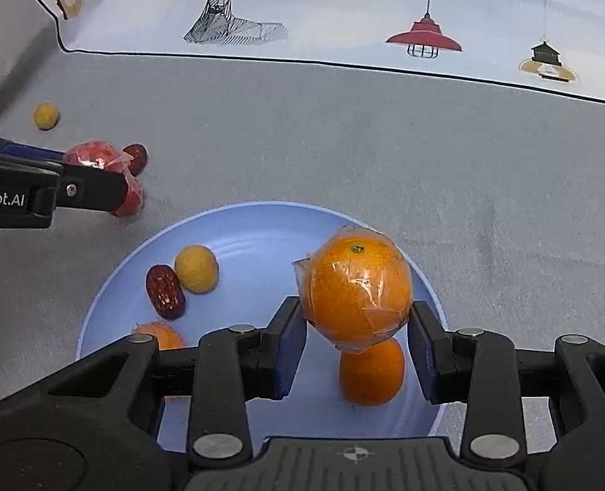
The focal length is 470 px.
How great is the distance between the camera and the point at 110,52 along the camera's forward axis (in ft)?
1.653

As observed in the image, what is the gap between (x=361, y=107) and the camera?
0.397 metres

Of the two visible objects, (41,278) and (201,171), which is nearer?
(41,278)

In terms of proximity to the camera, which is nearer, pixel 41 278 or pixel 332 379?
pixel 332 379

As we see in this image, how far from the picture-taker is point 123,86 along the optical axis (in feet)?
1.480

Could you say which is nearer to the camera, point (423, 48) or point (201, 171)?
point (201, 171)

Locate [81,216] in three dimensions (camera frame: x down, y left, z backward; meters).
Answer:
(-0.019, 0.174, -0.339)

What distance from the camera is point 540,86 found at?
40.3cm

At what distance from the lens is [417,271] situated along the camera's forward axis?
0.259 metres

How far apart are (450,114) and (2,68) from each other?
1.521 feet

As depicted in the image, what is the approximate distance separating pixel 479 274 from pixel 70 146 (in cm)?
36.6

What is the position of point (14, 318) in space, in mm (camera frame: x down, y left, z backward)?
(55, 202, -281)

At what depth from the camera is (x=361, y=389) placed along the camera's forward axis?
22.2cm

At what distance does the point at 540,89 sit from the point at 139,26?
0.487 m

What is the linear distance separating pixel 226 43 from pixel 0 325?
0.375 m

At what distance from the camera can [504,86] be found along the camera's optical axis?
1.330ft

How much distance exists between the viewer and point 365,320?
0.132 meters

